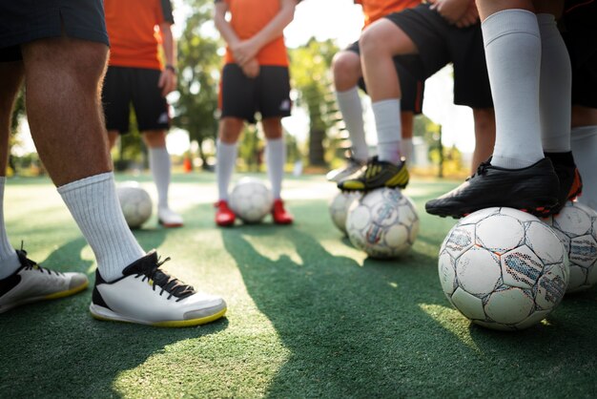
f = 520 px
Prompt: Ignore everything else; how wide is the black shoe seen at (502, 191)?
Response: 9 cm

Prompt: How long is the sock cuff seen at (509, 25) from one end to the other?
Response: 9 cm

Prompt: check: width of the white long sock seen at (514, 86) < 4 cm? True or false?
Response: false

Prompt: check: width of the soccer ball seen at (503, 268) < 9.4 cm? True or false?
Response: false

